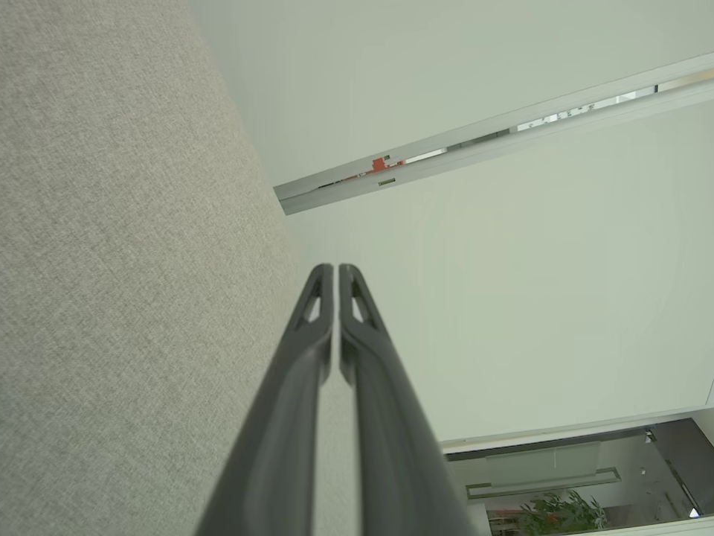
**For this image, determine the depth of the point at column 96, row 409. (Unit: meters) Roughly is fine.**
0.16 m

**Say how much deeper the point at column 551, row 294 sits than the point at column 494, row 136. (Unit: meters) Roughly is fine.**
0.20 m

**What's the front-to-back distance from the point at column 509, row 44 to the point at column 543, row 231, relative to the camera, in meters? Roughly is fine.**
0.20 m

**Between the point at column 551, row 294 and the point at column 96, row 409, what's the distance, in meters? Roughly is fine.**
0.95 m

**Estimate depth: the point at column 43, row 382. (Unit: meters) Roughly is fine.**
0.14 m

